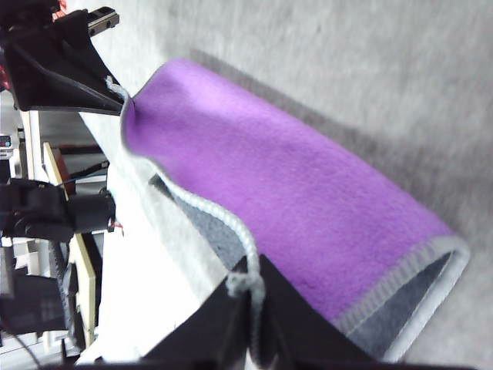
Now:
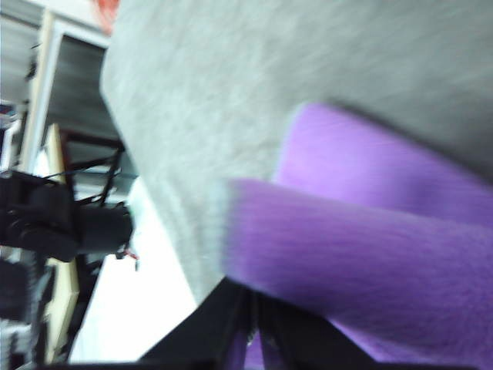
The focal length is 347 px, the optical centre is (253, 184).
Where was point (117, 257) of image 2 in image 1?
[109, 231]
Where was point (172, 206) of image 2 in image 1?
[132, 176]
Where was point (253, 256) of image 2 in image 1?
moved
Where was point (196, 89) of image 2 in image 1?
[127, 81]
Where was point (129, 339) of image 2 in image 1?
[130, 289]
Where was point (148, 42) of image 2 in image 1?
hidden
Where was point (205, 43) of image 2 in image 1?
[125, 43]
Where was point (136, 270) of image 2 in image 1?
[123, 235]
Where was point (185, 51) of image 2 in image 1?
[115, 52]
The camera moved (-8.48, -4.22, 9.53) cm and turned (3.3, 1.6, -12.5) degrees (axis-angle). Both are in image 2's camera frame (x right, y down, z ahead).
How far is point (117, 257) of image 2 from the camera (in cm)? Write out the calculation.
Match in image 1: (109, 231)
Lens distortion: small
Corrected for the turn = (109, 231) rotated by (-3.3, -1.6, 12.5) degrees = (87, 218)
Disparity in y = 218 - 257 = -39 px
Pixels from centre = 218 - 184 = 34 px
Depth = (focal length × move down - pixels from centre × move ahead) / disparity = (347 × (-4.22) - 34 × 9.53) / (-39) = (-1464.34 - 324.02) / (-39) = -1788.36 / (-39) = 45.9 cm
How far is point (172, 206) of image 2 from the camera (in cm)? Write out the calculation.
Match in image 1: (132, 176)
Lens distortion: small
Corrected for the turn = (132, 176) rotated by (-3.3, -1.6, 12.5) degrees = (124, 169)
Disparity in x = 124 - 172 = -48 px
Pixels from centre = 124 - 253 = -129 px
Depth = (focal length × move right - pixels from centre × move ahead) / disparity = (347 × (-8.48) - (-129) × 9.53) / (-48) = (-2942.56 - (-1229.37)) / (-48) = -1713.19 / (-48) = 35.7 cm
